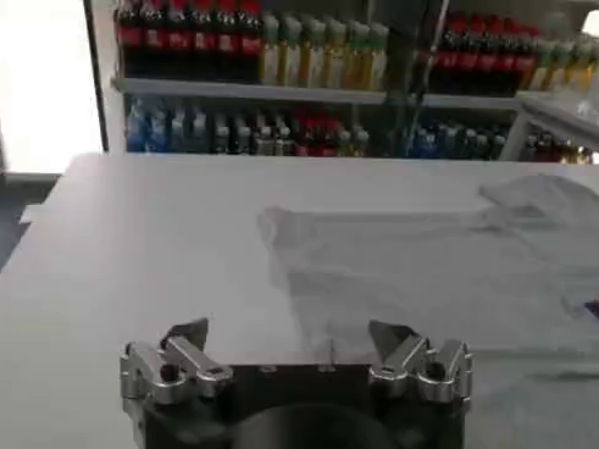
Figure out whether the shirt located at (448, 251) or the point at (101, 269) is nearer the camera.
the point at (101, 269)
Estimate the distance that separates the point at (447, 209) and the shirt located at (448, 251). I need it in mm.
109 millimeters
Compare the depth of the point at (57, 328) and the point at (64, 280). Which is farther?
the point at (64, 280)
As seen in the photo, which lies farther from the camera: the point at (21, 353) or the point at (22, 219)?
the point at (22, 219)
